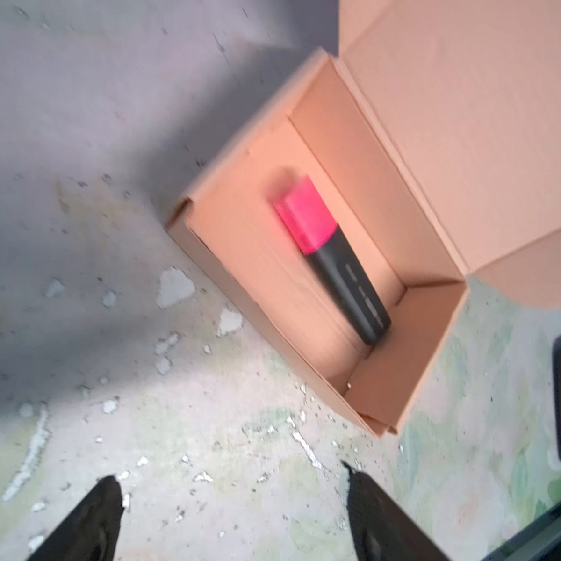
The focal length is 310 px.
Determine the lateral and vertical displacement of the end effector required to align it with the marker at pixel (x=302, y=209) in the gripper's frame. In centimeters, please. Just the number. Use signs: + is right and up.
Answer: +3.7, +5.1
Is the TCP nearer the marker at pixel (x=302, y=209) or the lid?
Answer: marker
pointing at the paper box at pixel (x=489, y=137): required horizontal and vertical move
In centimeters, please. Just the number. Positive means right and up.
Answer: +11.7, +8.5
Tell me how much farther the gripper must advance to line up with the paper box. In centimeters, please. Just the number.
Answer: 9.8
